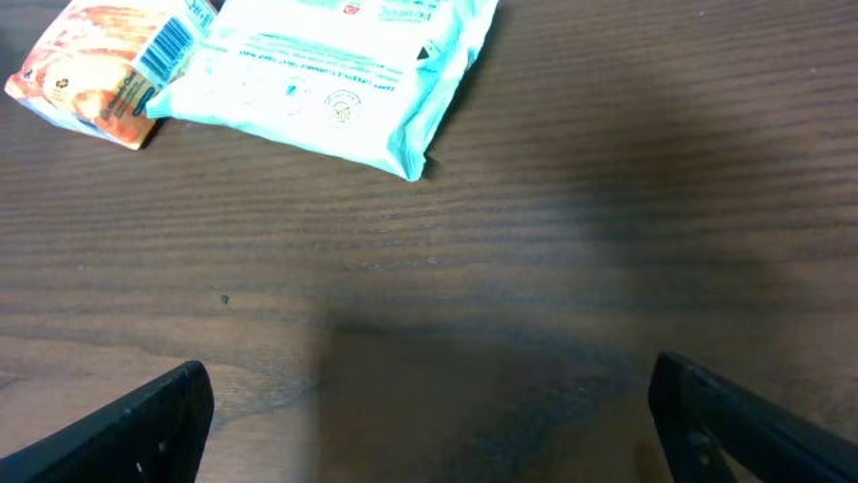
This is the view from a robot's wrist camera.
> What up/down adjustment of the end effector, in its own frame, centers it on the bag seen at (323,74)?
6.1 centimetres up.
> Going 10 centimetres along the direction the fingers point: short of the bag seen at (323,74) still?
No.
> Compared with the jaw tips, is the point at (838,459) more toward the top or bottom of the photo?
Bottom.
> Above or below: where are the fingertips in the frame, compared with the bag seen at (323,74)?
Below.
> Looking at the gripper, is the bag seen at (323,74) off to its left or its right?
Left.
